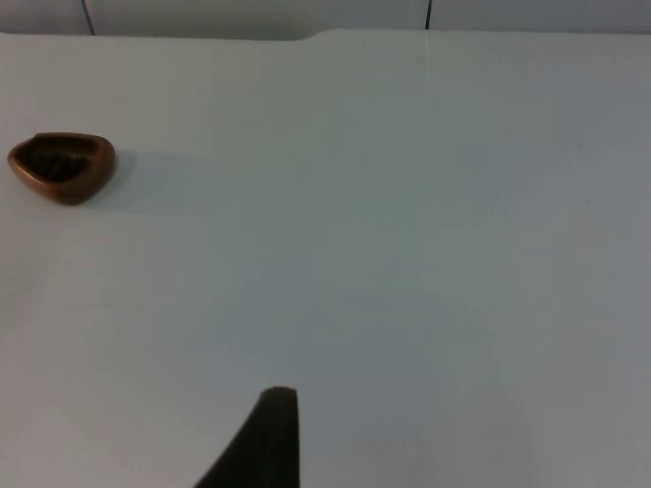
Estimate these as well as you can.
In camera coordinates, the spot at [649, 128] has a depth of 601 mm.
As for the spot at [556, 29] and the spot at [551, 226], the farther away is the spot at [556, 29].
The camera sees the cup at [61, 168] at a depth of 539 mm.
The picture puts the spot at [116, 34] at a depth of 747 mm.
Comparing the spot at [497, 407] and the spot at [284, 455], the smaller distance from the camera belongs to the spot at [284, 455].
